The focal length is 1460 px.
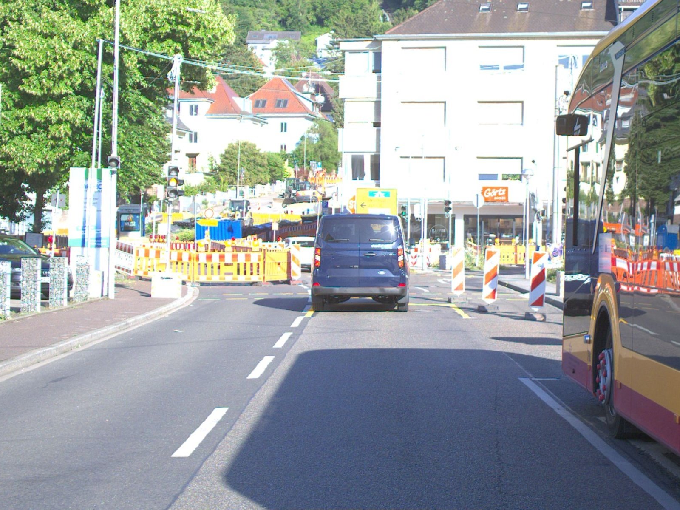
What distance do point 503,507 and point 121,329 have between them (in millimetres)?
16405

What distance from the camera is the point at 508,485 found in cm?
892

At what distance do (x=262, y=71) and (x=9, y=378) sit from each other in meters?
19.3

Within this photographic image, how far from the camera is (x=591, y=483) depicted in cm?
912

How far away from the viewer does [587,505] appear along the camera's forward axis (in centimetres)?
825

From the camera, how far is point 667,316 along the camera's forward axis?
914 centimetres

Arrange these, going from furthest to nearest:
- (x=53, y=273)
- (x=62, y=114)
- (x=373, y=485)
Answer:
(x=62, y=114) > (x=53, y=273) > (x=373, y=485)

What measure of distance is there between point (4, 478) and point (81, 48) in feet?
115

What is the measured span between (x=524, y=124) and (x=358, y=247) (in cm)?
5105

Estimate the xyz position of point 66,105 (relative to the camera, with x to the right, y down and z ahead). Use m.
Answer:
(-8.21, -4.47, 43.91)

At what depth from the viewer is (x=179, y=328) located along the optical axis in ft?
80.4

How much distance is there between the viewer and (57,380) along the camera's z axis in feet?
52.8

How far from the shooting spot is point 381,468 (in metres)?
9.64

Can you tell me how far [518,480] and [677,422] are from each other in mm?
1124

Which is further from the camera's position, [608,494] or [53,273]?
[53,273]

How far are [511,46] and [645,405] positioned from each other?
70044 mm

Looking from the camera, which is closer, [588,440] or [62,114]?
[588,440]

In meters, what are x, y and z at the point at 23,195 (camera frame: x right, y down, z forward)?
(-11.77, -2.19, 54.31)

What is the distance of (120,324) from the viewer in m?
24.5

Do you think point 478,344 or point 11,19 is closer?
point 478,344

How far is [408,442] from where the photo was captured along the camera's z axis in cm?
1084

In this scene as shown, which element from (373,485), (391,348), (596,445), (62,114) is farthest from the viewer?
(62,114)

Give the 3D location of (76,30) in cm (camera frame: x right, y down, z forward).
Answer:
(-777, -658, 4307)
